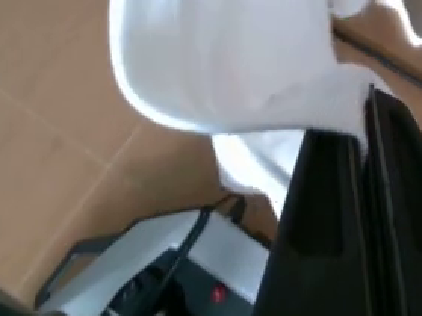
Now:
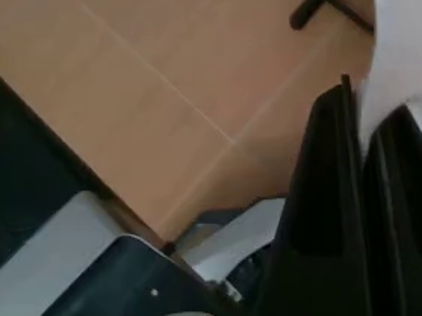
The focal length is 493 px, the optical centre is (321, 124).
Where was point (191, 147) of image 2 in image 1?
[64, 177]
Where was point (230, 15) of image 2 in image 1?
[94, 37]
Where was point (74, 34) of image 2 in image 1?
out of view
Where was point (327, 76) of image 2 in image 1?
hidden
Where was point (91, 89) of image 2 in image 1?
out of view
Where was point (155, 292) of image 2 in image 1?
out of view
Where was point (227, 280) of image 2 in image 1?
[110, 308]
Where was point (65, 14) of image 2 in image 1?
out of view
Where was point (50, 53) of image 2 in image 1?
out of view
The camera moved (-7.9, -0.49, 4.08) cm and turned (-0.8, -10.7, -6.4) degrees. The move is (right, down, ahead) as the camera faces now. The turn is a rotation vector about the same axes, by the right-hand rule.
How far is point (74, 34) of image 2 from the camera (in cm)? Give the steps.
In image 1: out of view, so can't triangulate
Depth by eye: about 144.3 cm
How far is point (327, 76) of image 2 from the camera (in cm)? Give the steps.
In image 1: hidden, so can't triangulate
Depth by eye: about 134.7 cm
